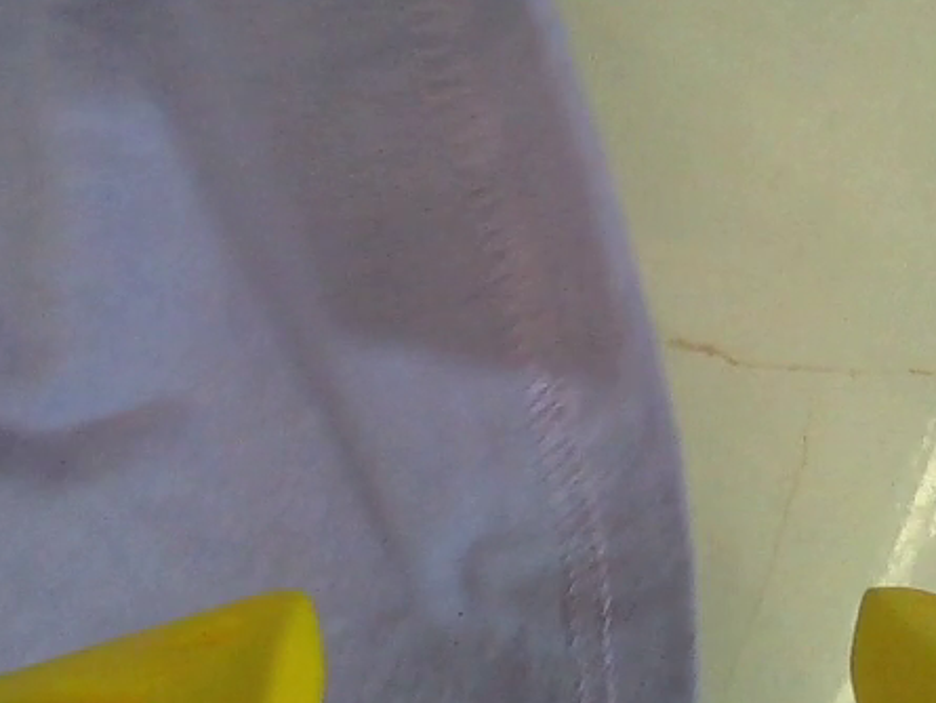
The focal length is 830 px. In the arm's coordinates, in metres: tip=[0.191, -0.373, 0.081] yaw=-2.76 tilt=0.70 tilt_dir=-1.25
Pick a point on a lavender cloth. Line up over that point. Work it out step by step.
Lavender cloth: pixel (270, 306)
Going straight down, the gripper lands at: (571, 598)
Gap right in the picture ≈ -0.058 m
Gap up in the picture ≈ 0.054 m
Picture right, in the arm's axes = (cos(yaw), sin(yaw)) = (cos(-2.76), sin(-2.76)) = (-0.928, -0.372)
Picture up, in the arm's axes = (-sin(yaw), cos(yaw)) = (0.372, -0.928)
Move = gap right · picture right + gap up · picture up = -0.058 · (-0.928, -0.372) + 0.054 · (0.372, -0.928) = (0.074, -0.029) m
Target = tip + move = (0.191, -0.373) + (0.074, -0.029) = (0.265, -0.402) m
Length of the move = √(0.074² + (-0.029)²) = 0.079 m
Lined up before the move (within 0.02 m)? 0.079 ≥ 0.02, so no
